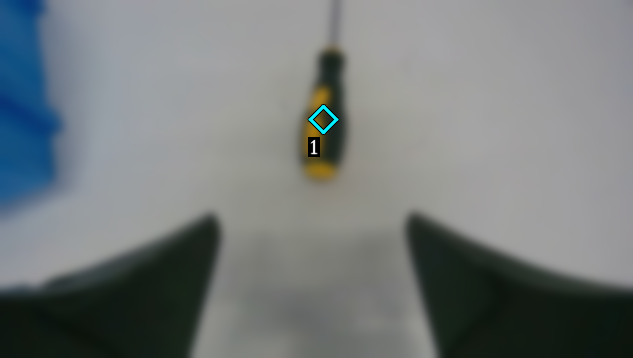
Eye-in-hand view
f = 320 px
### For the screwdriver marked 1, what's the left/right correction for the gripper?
0.5 cm to the right

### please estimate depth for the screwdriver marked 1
20.4 cm

